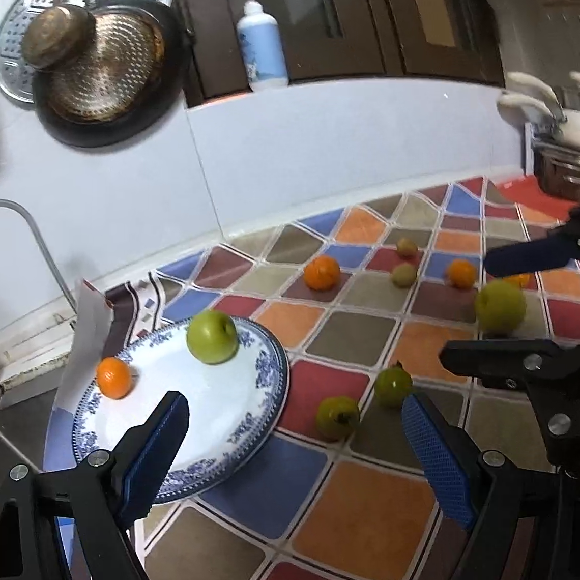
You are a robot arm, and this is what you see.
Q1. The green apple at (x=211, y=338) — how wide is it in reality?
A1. 4.8cm

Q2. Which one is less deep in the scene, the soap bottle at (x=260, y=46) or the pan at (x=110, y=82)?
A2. the pan

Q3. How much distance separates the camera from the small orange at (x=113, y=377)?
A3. 25.8cm

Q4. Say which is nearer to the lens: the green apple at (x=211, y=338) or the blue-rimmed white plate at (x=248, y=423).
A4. the blue-rimmed white plate

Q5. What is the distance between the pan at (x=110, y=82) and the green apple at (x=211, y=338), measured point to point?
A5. 33.9cm

